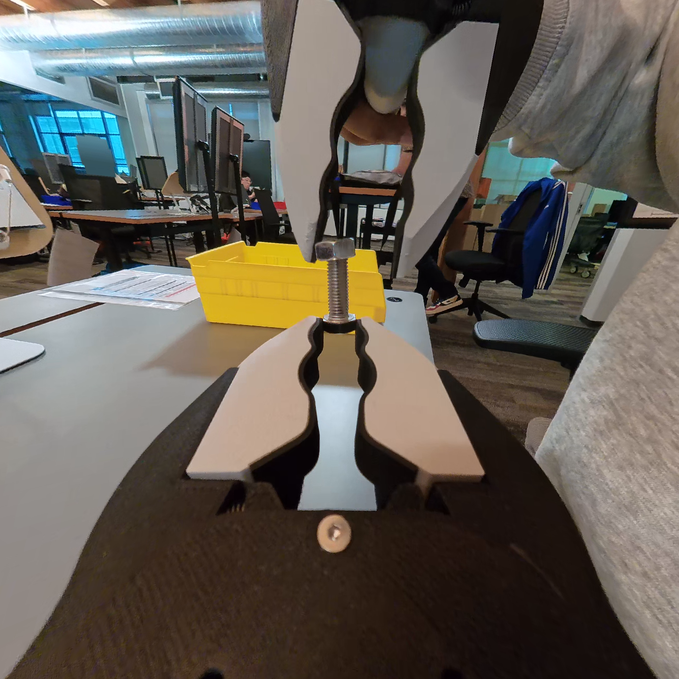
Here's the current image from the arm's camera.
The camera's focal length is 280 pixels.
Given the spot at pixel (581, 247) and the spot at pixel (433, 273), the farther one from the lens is the spot at pixel (581, 247).
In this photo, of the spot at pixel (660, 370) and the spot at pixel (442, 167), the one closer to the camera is the spot at pixel (442, 167).
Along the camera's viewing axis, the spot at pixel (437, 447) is 0.2 feet out.
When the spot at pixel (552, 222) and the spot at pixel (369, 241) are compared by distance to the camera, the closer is the spot at pixel (552, 222).
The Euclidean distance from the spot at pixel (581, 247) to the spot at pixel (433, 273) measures 11.9 feet.
